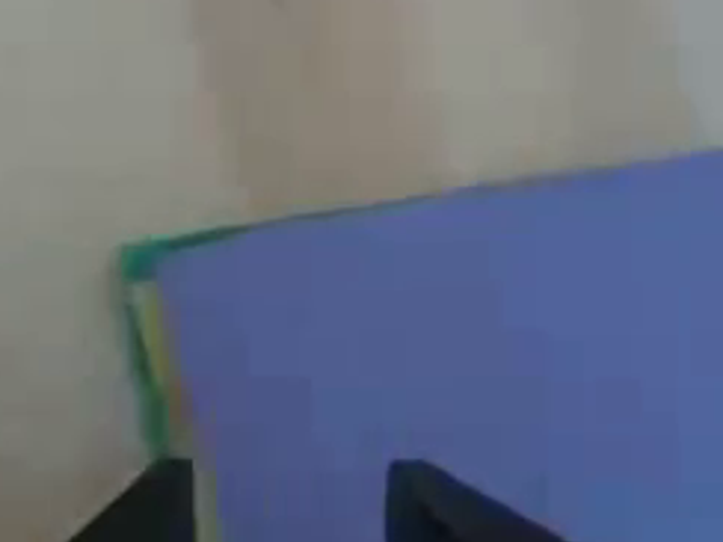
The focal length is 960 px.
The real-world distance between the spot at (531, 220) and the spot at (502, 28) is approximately 3.1 cm.
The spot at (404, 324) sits 14.4 cm from the camera.
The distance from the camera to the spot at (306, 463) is 13.3 cm.
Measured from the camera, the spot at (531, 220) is 15.8 cm away.
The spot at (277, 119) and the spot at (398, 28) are 2.6 cm apart.
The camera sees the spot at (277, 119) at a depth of 14.0 cm.
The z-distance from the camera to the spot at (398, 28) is 15.3 cm.
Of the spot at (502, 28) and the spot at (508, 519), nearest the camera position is the spot at (508, 519).
